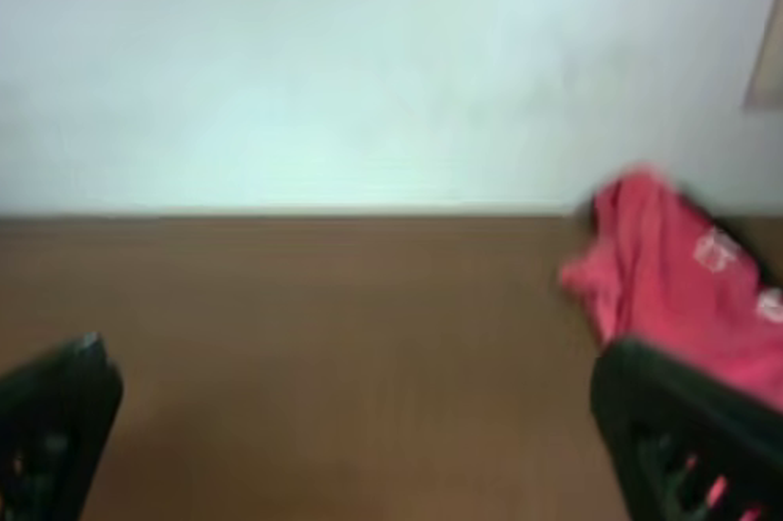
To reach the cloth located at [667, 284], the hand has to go right.
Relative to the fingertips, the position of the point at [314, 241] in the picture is higher.
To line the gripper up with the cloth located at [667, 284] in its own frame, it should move 0.269 m right and 0.151 m down.
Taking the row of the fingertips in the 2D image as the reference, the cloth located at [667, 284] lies above it.
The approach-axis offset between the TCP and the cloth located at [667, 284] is 0.316 m.
